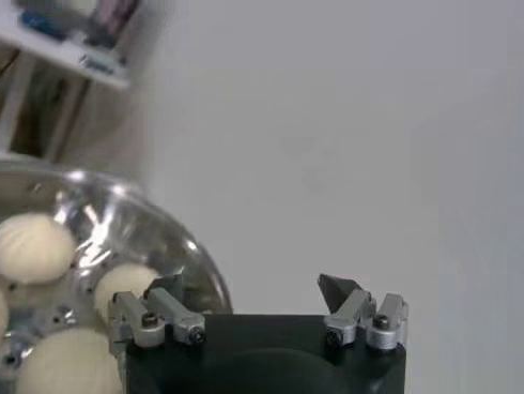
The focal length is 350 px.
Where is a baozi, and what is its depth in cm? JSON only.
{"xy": [31, 246], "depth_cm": 32.8}
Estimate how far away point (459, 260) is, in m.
0.348
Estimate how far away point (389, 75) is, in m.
0.451
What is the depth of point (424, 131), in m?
0.402
